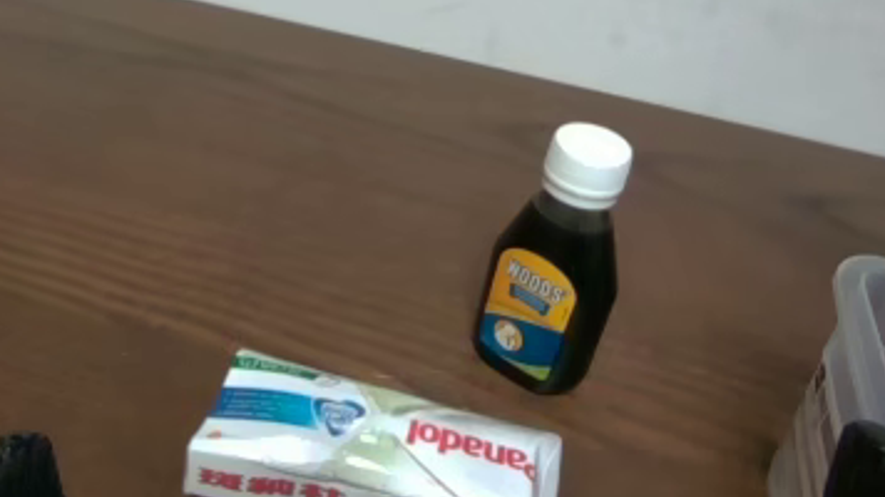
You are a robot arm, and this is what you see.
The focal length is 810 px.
Q: If I slice the image with a vertical cut through the gripper, which piece, right or left, would contain the white cap at (582, 170)?
A: right
B: left
A: A
Q: After mirroring the image top-to-bottom, is the white cap at (582, 170) on the right or left side?
A: right
B: left
A: A
Q: If the items were listed from top to bottom as they appear in the image, would the small dark bottle at (550, 291) come after the white cap at (582, 170)?
A: no
B: yes
A: B
